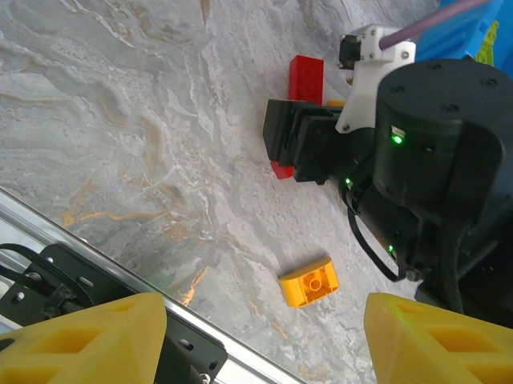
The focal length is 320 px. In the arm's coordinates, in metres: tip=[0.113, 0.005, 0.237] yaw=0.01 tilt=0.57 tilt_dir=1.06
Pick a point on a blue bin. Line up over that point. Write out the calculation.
Blue bin: at (458, 38)
Going straight down, the gripper lands at: (195, 237)
Gap right in the picture ≈ 0.236 m
Gap up in the picture ≈ 0.190 m
Picture right, in the arm's axes = (cos(yaw), sin(yaw)) = (cos(0.01), sin(0.01)) = (1.000, 0.010)
Picture up, in the arm's axes = (-sin(yaw), cos(yaw)) = (-0.010, 1.000)
Move = gap right × picture right + gap up × picture up = 0.236 × (1.000, 0.010) + 0.190 × (-0.010, 1.000) = (0.234, 0.192) m
New position = tip + move = (0.113, 0.005) + (0.234, 0.192) = (0.347, 0.197) m
Length of the move = √(0.234² + 0.192²) = 0.303 m
Lined up already (within 0.02 m)? 0.303 ≥ 0.02, so no
